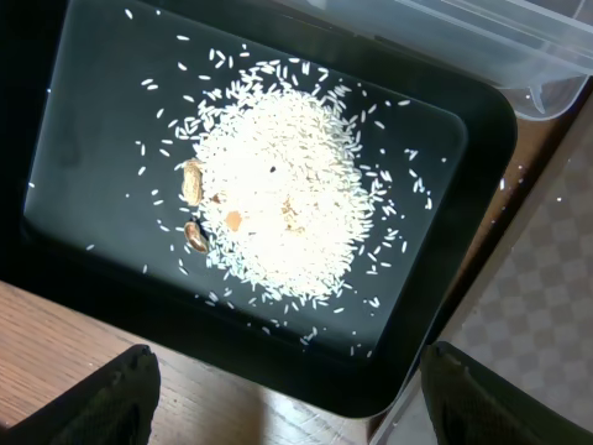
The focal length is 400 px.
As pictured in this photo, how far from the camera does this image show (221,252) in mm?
253

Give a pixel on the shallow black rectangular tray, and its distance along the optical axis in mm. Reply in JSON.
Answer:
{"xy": [5, 136], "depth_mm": 234}

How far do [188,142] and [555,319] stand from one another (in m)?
0.25

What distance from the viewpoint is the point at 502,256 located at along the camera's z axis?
0.782 feet

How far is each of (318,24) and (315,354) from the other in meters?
0.19

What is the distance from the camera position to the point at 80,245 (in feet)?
0.86

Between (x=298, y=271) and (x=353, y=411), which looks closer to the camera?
(x=353, y=411)

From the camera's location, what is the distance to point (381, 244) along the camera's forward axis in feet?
0.80

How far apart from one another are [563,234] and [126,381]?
245mm

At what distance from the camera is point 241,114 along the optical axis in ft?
0.78

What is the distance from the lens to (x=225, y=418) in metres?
0.28

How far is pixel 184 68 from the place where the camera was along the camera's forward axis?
23.5cm

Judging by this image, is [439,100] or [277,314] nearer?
[439,100]

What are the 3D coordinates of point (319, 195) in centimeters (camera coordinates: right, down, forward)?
(1.3, -1.6, 24.0)

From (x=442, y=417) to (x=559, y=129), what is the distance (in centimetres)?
20.9

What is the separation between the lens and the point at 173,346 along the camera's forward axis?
0.746 ft

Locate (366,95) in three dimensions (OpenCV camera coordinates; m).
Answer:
(0.039, -0.072, 0.229)
